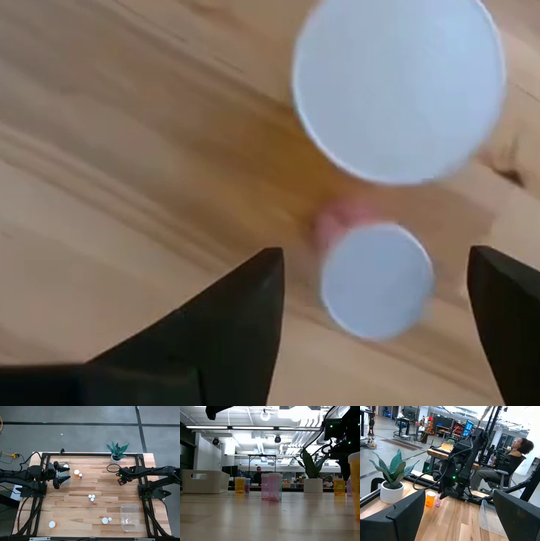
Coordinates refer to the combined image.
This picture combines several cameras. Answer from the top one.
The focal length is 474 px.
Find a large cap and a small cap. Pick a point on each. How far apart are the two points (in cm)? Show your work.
Large cap: at (399, 72), depth: about 9.5 cm
Small cap: at (375, 281), depth: about 11.2 cm
Offset across the image: about 4.5 cm
Depth offset = 11.2 - 9.5 = 1.7 cm
Distance = sqrt(offset across the image^2 + depth offset^2) = sqrt(4.5^2 + 1.7^2) = 4.8 cm
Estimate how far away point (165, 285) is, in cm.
16.4
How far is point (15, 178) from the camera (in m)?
0.156
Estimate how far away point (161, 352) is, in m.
0.061
